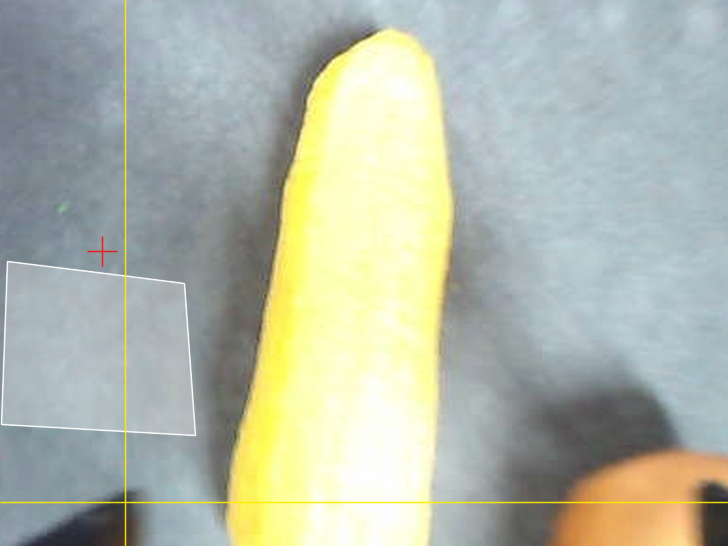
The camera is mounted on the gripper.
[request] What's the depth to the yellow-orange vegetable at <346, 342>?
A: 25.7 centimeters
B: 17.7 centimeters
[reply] B: 17.7 centimeters
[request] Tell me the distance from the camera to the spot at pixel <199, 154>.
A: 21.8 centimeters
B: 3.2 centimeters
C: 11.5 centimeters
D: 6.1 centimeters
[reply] A: 21.8 centimeters
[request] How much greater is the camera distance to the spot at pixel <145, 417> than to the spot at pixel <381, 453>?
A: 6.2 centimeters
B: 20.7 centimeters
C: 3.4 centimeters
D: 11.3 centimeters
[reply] C: 3.4 centimeters
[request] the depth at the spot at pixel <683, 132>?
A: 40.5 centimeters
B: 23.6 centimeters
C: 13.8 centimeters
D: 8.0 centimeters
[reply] B: 23.6 centimeters
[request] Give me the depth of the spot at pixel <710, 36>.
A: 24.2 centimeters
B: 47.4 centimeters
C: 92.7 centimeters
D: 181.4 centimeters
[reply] A: 24.2 centimeters
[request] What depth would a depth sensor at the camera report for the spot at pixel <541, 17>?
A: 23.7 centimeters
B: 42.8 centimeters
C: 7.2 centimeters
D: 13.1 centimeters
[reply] A: 23.7 centimeters
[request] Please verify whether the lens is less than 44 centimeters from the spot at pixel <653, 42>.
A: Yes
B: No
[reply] A: Yes
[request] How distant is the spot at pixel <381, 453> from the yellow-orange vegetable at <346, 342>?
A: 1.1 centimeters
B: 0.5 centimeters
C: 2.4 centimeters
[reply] C: 2.4 centimeters
